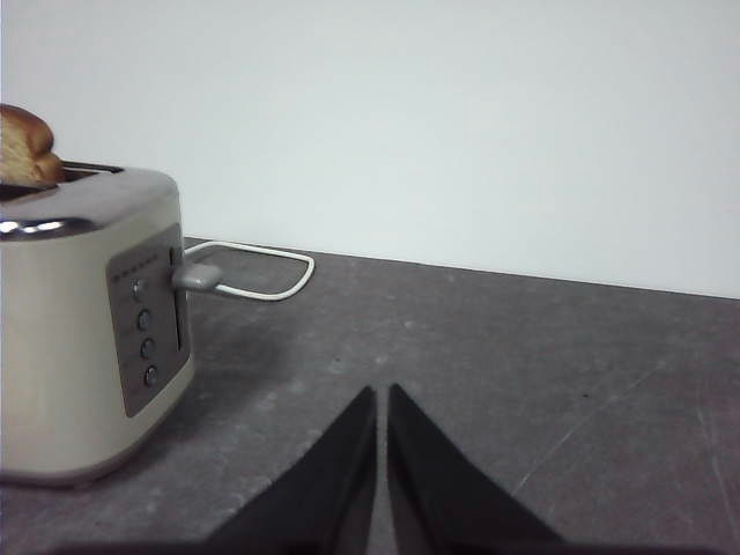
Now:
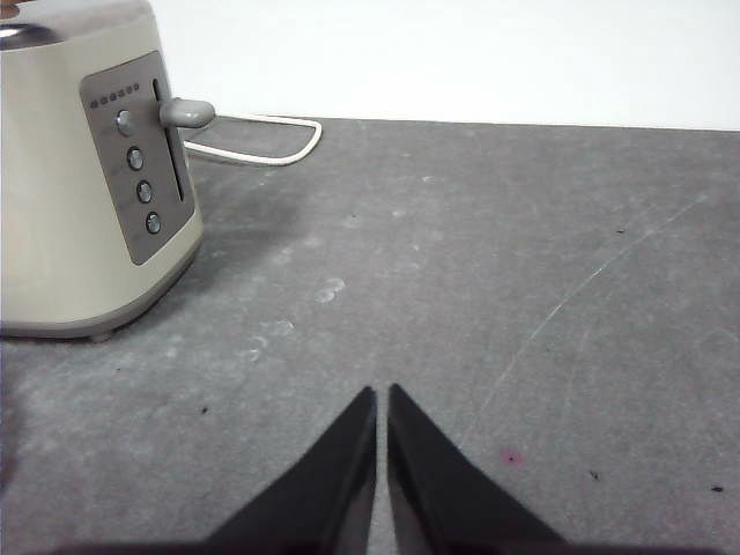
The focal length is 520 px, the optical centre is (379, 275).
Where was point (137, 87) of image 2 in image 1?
[155, 257]
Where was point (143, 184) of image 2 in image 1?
[147, 341]
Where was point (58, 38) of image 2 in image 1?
[96, 227]
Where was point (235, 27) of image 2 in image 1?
[243, 169]
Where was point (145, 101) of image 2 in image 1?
[160, 268]
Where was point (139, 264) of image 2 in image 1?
[132, 416]
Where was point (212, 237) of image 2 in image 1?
[201, 377]
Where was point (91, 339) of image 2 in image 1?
[74, 487]
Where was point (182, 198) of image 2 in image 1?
[179, 348]
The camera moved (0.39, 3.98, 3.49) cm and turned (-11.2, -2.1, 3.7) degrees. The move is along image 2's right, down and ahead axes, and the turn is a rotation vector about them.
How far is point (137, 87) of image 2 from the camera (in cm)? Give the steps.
Match in image 1: (155, 257)
Lens distortion: small
Corrected for the turn = (155, 257) rotated by (11.2, 2.1, -3.7) degrees = (168, 169)
Shift in y = 169 - 87 = 82 px
Pixels from centre = 169 - 275 = -106 px
Depth = (focal length × move down - pixels from centre × move ahead) / shift = (520 × 3.98 - (-106) × 3.49) / 82 = (2069.6 - (-369.94)) / 82 = 2439.54 / 82 = 29.8 cm
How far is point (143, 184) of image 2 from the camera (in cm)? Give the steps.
Match in image 1: (147, 341)
Lens distortion: small
Corrected for the turn = (147, 341) rotated by (11.2, 2.1, -3.7) degrees = (173, 253)
Shift in y = 253 - 184 = 69 px
Pixels from centre = 253 - 275 = -22 px
Depth = (focal length × move down - pixels from centre × move ahead) / shift = (520 × 3.98 - (-22) × 3.49) / 69 = (2069.6 - (-76.78)) / 69 = 2146.38 / 69 = 31.1 cm
